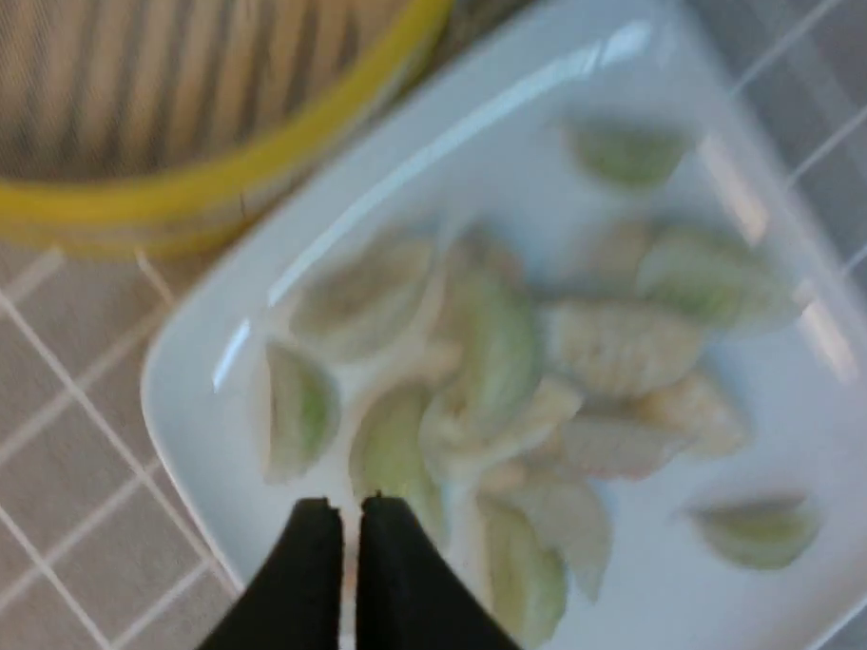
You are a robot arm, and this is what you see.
The estimated length of one of the dumplings is 5.2cm.
In reality, one of the dumplings is 3.6cm wide.
